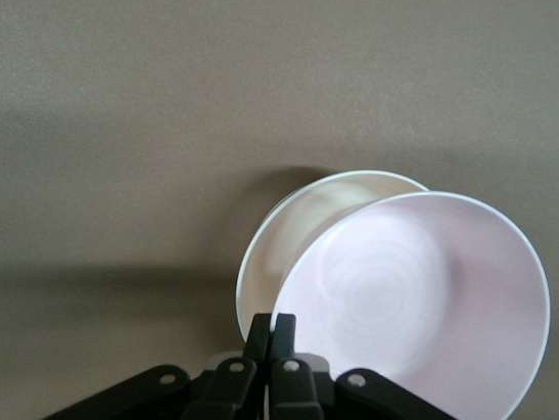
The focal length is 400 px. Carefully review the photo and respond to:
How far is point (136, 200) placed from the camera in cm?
20.5

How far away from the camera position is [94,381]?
0.723ft

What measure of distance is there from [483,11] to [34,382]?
317 mm

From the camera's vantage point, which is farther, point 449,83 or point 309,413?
point 449,83

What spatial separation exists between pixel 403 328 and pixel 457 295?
0.029 meters

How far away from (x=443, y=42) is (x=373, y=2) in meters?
0.046

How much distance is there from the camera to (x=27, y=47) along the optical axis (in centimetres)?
18.3

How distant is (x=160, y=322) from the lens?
8.61 inches

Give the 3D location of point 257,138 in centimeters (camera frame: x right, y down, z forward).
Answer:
(-1.2, -3.8, 20.8)

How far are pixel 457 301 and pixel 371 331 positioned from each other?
0.041 meters

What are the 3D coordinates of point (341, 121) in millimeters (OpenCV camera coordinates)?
(34, -48, 214)

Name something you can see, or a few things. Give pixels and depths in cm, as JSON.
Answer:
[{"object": "pink bowl", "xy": [428, 296], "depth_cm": 18.0}, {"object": "white bowl", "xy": [290, 241], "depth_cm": 20.5}]

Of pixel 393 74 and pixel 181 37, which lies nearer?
pixel 181 37

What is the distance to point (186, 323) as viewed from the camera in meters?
0.221

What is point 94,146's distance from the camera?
0.197 meters

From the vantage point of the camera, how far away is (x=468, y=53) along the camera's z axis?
0.714ft

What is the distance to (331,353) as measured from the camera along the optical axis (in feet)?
0.599

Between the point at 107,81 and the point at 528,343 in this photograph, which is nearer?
the point at 528,343
